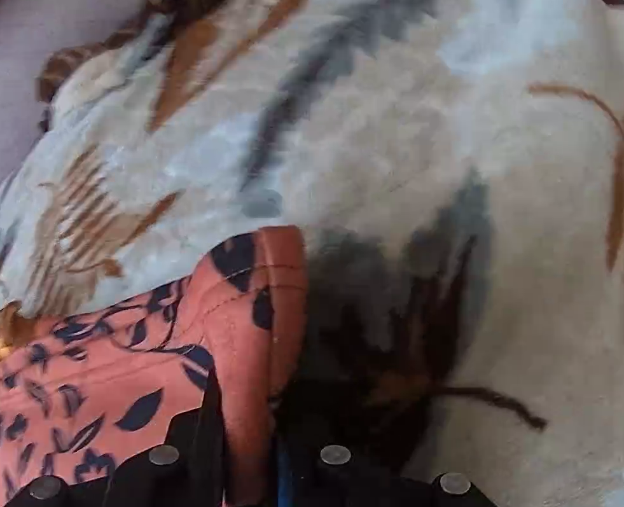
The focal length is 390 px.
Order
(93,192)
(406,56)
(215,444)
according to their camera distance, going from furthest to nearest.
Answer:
(93,192)
(406,56)
(215,444)

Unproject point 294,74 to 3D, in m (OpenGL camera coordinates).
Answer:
(-0.007, 0.099, -0.201)

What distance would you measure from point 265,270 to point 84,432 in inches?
5.08

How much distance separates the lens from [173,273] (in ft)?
0.604

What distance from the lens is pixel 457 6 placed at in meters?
0.167

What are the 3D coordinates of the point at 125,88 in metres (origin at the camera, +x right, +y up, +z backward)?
(-0.151, 0.142, -0.282)

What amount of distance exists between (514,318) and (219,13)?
0.288 meters

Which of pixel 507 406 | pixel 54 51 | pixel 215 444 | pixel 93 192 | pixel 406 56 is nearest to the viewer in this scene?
pixel 215 444

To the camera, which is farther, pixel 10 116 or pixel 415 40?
pixel 10 116

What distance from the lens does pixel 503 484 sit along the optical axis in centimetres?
9.6

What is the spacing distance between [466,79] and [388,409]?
5.30 inches

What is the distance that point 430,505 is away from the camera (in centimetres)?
6.9

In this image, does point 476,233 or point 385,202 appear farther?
point 385,202

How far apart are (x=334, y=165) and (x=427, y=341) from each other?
8.3 centimetres

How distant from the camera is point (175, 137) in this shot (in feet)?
0.748

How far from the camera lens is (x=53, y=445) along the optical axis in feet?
0.496

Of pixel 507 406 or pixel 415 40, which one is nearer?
pixel 507 406

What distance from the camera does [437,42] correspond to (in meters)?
0.165

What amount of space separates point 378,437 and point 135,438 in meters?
0.096

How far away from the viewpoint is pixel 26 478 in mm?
148

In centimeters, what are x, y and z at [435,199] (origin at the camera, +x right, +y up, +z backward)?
(4.5, 2.0, -13.7)

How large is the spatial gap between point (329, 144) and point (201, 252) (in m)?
0.078

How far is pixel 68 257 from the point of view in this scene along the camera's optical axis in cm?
23.3
